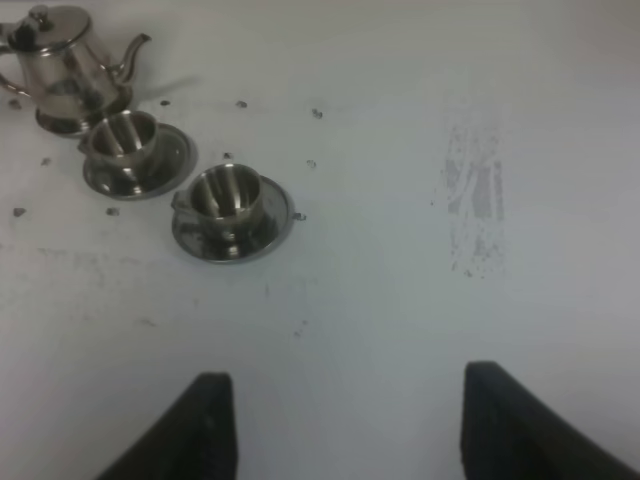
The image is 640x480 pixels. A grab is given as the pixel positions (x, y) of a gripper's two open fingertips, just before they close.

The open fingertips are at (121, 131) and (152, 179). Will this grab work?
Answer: Yes

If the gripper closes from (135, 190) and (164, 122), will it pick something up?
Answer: Yes

